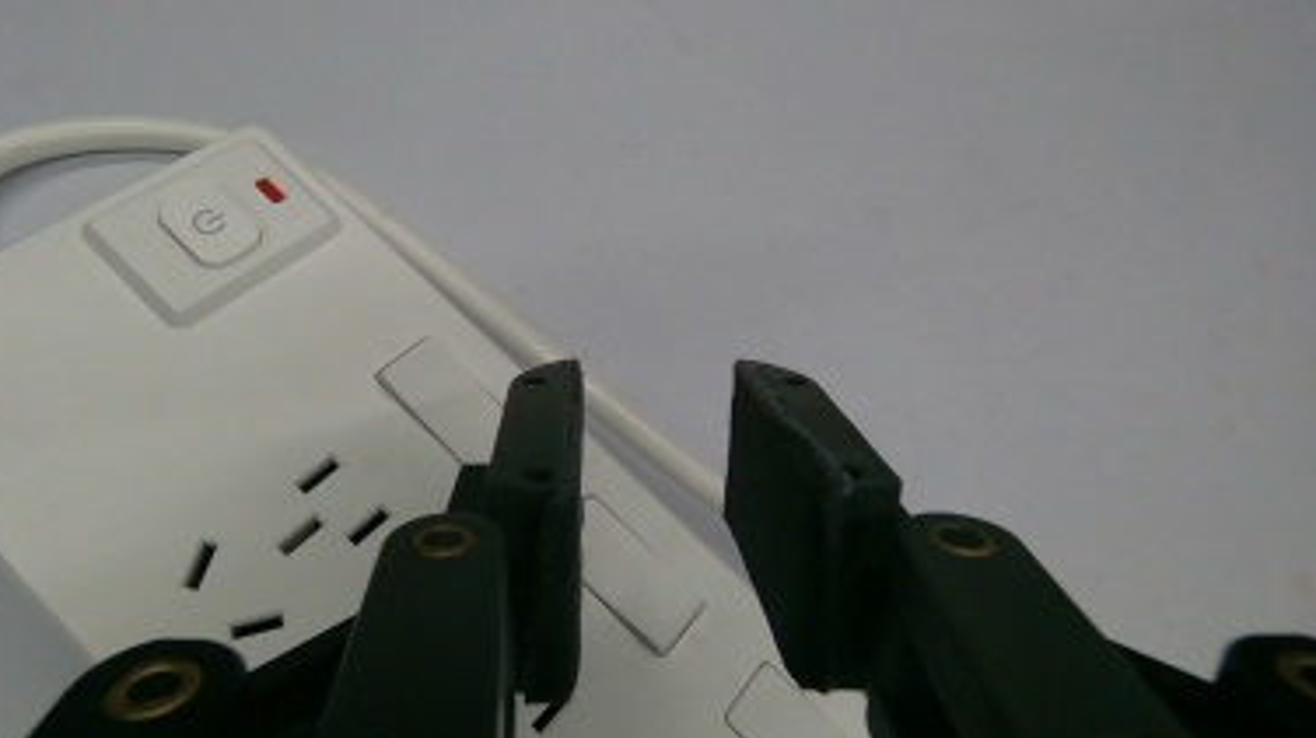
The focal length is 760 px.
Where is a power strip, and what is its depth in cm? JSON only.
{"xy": [187, 393], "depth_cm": 13.4}
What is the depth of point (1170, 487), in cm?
21.6
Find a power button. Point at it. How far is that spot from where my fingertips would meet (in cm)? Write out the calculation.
Where the fingertips would meet: at (673, 433), depth ≈ 11.2 cm
Power button: at (215, 232), depth ≈ 14.5 cm
Forward = object depth - fingertip depth = 14.5 - 11.2 = 3.3 cm
Right of the fingertips ≈ -8.5 cm
Down from the fingertips ≈ -3.8 cm
Straight-line distance = sqrt(forward^2 + right^2 + down^2) = sqrt(3.3^2 + (-8.5)^2 + (-3.8)^2) = 9.9 cm
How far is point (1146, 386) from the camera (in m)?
0.231
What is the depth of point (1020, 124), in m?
0.270
